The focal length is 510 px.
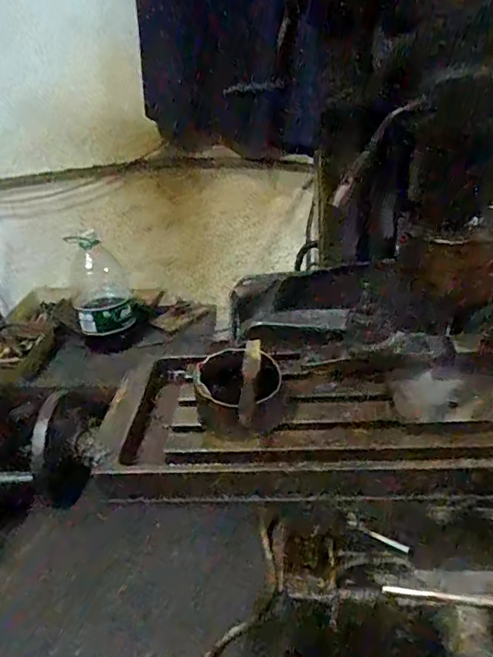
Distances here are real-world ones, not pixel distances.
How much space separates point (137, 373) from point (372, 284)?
103.2 centimetres

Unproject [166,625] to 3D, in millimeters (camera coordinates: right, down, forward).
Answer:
(-197, 730, 1255)

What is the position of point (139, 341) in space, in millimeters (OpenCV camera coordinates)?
(-362, 45, 1731)

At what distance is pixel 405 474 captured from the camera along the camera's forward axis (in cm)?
55.1

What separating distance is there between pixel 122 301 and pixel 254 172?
1.985ft

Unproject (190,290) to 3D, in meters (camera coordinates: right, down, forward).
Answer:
(-0.221, -0.152, 2.017)

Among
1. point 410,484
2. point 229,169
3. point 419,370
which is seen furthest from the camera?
point 229,169

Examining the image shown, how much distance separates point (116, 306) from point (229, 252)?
1.632ft

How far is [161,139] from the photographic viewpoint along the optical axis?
1693 millimetres

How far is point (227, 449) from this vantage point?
59.7cm

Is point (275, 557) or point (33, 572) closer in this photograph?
point (275, 557)

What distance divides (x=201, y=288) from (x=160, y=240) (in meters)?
0.250

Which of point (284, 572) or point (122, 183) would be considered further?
point (122, 183)

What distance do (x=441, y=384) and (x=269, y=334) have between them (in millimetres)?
273

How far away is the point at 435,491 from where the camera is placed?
0.559 metres

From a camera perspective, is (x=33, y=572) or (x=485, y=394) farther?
(x=33, y=572)

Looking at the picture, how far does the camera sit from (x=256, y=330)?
0.810 metres

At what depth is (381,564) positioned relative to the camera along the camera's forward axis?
607 mm

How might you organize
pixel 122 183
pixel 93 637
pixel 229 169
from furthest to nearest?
pixel 122 183
pixel 229 169
pixel 93 637

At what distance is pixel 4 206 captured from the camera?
205.2cm

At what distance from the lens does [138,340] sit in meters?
1.731

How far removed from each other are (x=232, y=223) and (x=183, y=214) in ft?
0.635

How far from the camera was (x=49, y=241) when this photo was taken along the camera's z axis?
2.195 m
